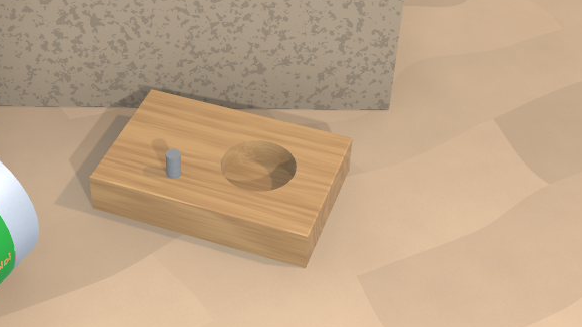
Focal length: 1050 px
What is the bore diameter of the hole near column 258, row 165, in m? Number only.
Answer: 0.032
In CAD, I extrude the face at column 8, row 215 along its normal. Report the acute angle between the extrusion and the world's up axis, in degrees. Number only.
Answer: 65
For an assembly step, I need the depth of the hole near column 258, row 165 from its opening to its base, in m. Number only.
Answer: 0.011
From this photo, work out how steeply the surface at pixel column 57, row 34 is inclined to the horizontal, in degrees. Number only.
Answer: 90
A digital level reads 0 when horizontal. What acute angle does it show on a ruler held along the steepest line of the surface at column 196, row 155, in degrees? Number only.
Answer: 0
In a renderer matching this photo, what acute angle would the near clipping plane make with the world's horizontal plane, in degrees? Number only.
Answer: 48
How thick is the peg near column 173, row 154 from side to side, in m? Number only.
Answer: 0.006
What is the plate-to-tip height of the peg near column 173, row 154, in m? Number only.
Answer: 0.011
